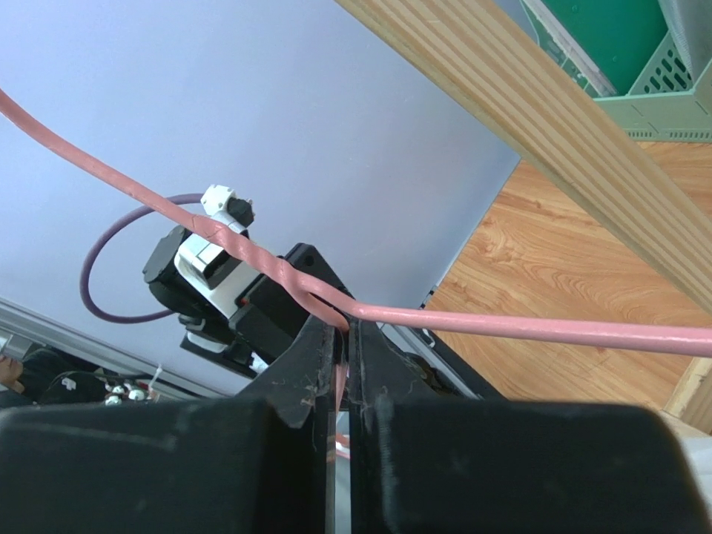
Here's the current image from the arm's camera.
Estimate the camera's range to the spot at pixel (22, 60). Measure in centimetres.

About 65.2 cm

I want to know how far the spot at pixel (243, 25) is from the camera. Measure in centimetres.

About 71.8 cm

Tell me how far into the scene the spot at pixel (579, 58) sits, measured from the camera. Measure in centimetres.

About 56.0 cm

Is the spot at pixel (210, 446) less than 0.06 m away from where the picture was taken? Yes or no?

Yes

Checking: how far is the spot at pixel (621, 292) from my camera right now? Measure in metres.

About 0.550 m

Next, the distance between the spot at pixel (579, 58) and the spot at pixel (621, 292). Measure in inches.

About 10.9 in

